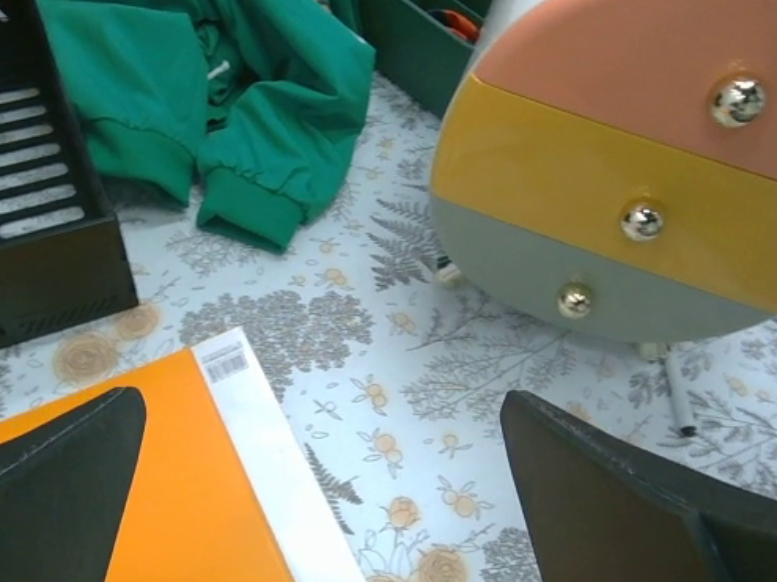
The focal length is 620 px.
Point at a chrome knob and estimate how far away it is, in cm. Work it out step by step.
Location: (736, 104)
Endpoints: (722, 86), (755, 119)
Size in the image = sqrt((755 - 722)**2 + (119 - 86)**2) = 47 px
True size ~ 2.0 cm
Distance from the camera = focal length * true size / size in the image = 620 * 2.0 / 47 = 26.4 cm
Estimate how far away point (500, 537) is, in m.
0.365
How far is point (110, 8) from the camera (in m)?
0.444
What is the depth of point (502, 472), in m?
0.386
